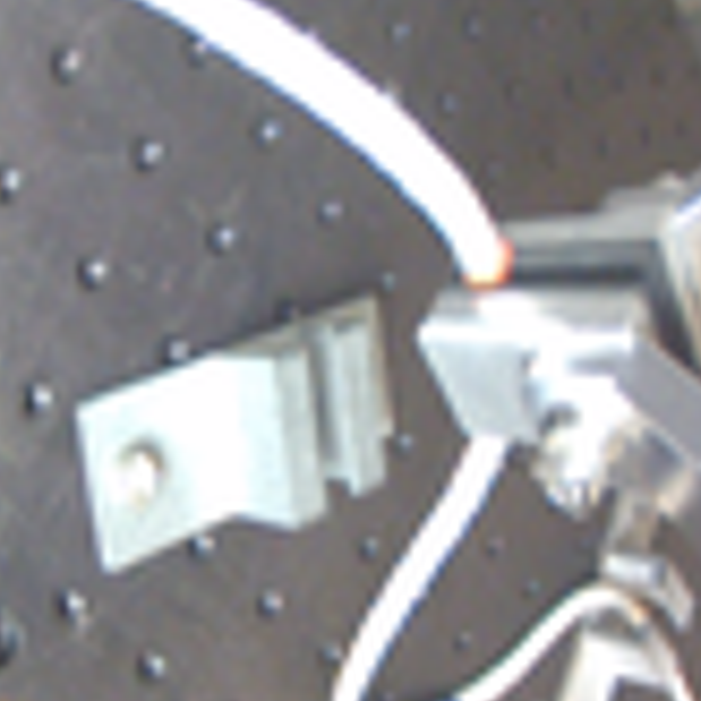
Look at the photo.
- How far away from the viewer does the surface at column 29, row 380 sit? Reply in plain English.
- The distance from the camera to the surface at column 29, row 380 comes out to 187 mm.
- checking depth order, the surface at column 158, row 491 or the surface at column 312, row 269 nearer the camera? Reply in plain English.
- Out of the surface at column 158, row 491 and the surface at column 312, row 269, closest to the camera is the surface at column 158, row 491.
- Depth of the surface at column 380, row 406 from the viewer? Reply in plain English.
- The estimated depth of the surface at column 380, row 406 from the camera is 253 mm.
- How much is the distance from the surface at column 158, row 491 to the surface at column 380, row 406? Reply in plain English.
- The segment joining the surface at column 158, row 491 and the surface at column 380, row 406 has a length of 72 mm.
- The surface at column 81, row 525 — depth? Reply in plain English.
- From the lens, the surface at column 81, row 525 is about 196 mm away.
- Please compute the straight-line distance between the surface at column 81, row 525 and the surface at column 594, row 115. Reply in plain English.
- Going straight from the surface at column 81, row 525 to the surface at column 594, row 115 covers 224 mm.
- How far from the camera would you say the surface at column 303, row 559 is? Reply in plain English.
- The distance from the camera to the surface at column 303, row 559 is 239 mm.
